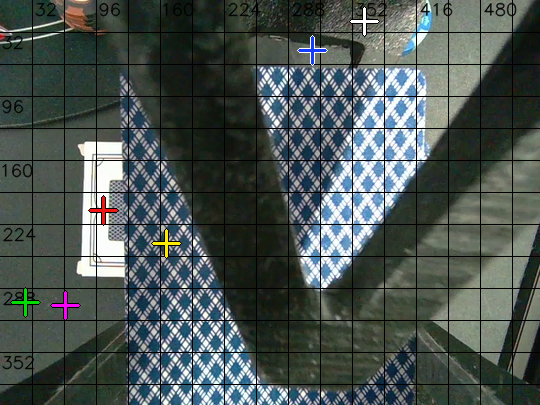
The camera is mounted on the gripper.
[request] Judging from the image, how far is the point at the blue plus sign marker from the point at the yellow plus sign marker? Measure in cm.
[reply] 14.8 centimeters
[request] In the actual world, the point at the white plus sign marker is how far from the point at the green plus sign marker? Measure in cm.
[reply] 20.6 centimeters
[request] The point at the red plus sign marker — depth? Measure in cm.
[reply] 15.6 centimeters
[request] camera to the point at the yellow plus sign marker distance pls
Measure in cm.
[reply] 6.6 centimeters
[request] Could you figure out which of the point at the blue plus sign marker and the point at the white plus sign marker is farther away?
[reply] the point at the blue plus sign marker
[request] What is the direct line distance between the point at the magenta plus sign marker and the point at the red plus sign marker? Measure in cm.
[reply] 6.2 centimeters
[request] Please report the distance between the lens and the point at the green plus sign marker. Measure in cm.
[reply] 17.5 centimeters
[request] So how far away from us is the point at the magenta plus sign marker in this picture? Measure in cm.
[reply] 17.5 centimeters
